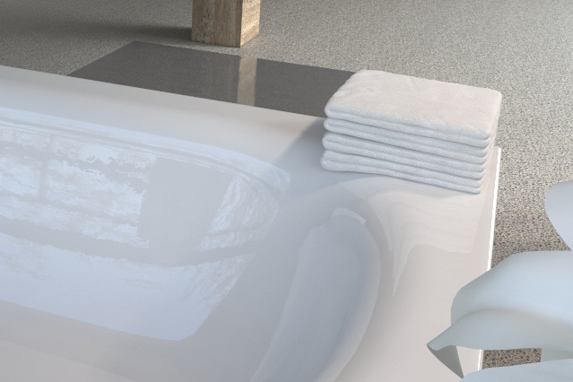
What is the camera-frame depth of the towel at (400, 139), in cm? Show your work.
Edges: (324, 112), (495, 140)
Actual span parallel to the image plane ≈ 36.0 cm
Span in the image = √((495 − 324)² + (140 − 112)²) = 173 px
Focal length ≈ 800 px
Depth = focal length × actual span ÷ span in the image = 800 × 36.0 ÷ 173 = 166.5 cm
